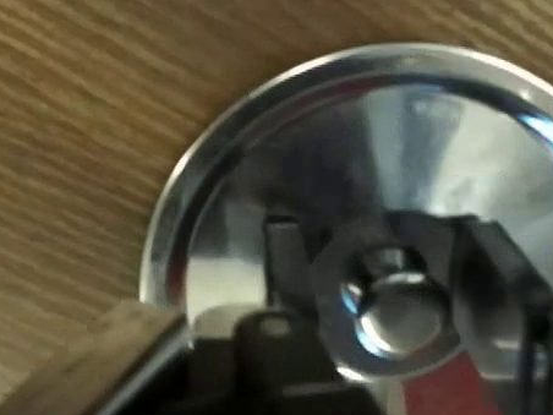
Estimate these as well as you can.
| the spot at pixel (5, 22) depth estimate | 16.2 centimeters. |
| distance from camera to the knob at (401, 314) | 16.9 centimeters. |
| Distance (the knob at (401, 314), the lid at (439, 125)) | 3.6 centimeters. |
| Euclidean the spot at pixel (206, 223)–the spot at pixel (5, 22) | 5.3 centimeters. |
